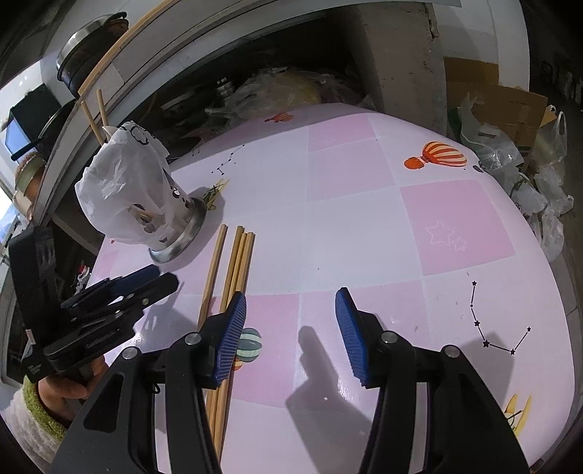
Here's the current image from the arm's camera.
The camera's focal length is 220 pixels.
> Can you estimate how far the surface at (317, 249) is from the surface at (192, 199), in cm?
Around 21.6 centimeters, point to point.
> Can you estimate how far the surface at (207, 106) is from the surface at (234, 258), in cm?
Around 75.6 centimeters, point to point.
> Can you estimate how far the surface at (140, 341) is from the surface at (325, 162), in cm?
Around 33.0 centimeters, point to point.
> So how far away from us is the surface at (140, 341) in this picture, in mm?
218 millimeters from the camera.
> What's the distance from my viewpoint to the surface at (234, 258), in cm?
It's roughly 22.8 centimeters from the lens.
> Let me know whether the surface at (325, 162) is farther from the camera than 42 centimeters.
No
